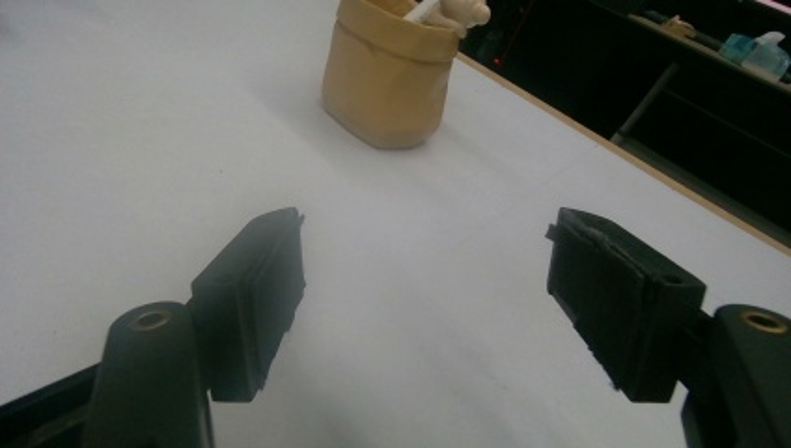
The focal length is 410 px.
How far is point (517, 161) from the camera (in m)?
0.314
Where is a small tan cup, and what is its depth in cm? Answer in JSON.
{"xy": [390, 53], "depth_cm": 22.4}
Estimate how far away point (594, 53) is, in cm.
146.0
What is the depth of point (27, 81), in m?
0.200
